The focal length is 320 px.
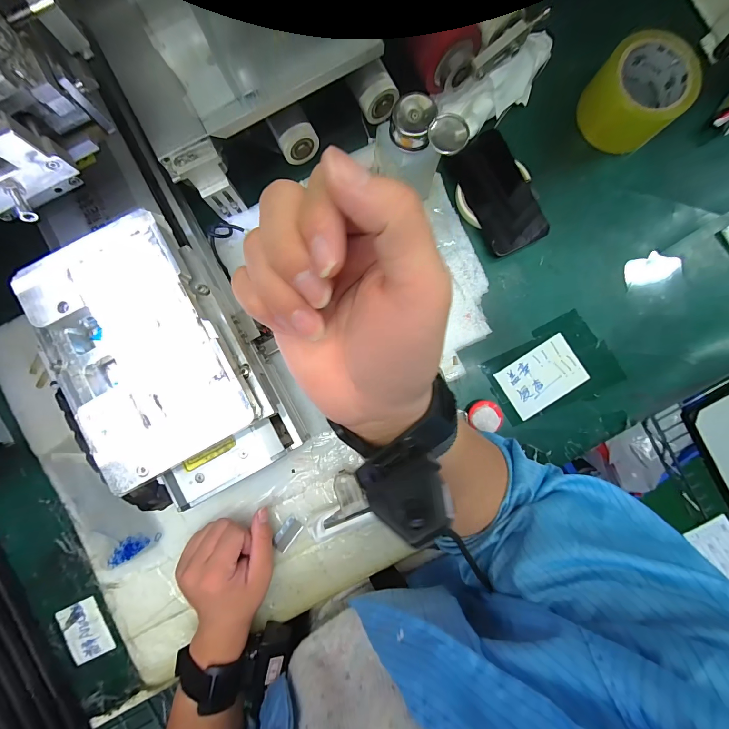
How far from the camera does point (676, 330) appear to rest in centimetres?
38.4

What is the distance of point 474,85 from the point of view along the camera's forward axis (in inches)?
14.06

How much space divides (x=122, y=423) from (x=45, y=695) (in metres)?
0.37

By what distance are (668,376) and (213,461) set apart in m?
0.52

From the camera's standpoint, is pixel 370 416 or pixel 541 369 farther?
pixel 541 369

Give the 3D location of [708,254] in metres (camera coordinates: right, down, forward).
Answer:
(0.420, -0.134, 0.386)

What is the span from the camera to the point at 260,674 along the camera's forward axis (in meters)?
0.32

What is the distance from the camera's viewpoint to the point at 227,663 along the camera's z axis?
30.3cm

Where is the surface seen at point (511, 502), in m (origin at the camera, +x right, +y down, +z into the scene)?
(0.117, 0.109, 0.251)

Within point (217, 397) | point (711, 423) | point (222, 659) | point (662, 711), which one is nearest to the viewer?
point (662, 711)

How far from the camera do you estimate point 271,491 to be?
36.2 cm

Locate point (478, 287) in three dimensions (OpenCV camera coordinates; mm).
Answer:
(134, -90, 370)

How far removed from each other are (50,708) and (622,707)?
0.54m

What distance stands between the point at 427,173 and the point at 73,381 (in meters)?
0.38

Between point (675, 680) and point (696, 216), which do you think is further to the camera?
point (696, 216)

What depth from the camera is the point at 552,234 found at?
0.38 meters

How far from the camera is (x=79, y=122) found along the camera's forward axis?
22.3cm

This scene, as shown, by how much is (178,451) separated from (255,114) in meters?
0.29

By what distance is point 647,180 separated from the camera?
398 millimetres

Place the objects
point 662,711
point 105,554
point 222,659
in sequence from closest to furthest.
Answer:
point 662,711, point 222,659, point 105,554

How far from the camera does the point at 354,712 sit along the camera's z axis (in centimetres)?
24.5

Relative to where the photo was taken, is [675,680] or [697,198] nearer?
[675,680]

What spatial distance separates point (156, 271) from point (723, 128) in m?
0.63
